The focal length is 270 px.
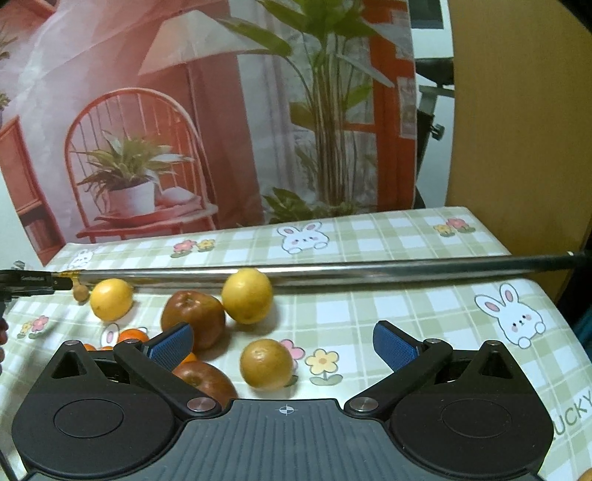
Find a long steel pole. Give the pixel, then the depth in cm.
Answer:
(370, 272), 30.8 cm

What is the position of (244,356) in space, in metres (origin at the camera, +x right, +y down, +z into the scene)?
(-0.033, 0.082, 0.221)

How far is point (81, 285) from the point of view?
0.384 metres

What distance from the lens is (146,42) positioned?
16.34 inches

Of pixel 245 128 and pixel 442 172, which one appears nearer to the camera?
pixel 245 128

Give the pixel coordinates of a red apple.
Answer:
(205,381)

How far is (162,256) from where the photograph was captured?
44.7 centimetres

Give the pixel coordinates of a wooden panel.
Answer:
[518, 130]

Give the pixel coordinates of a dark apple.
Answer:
[193, 318]

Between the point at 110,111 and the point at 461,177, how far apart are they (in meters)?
0.788

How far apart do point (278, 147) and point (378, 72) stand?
11.49 inches

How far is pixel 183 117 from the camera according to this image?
1.757 ft

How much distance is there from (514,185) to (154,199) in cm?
78.8

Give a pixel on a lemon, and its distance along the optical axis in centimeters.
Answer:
(247,296), 27.4 centimeters

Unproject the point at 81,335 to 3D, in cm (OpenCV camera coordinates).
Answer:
(-28.7, 10.9, 30.5)

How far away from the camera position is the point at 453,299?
0.908ft

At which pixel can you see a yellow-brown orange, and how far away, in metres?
[266,363], 0.212 metres

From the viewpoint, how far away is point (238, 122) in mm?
554

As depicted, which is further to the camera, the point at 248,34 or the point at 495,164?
the point at 248,34

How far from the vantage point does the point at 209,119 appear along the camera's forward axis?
54.5 centimetres

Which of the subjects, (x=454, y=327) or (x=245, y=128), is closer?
(x=454, y=327)

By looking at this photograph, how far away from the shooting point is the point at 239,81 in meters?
0.499

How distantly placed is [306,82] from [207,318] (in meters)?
0.513
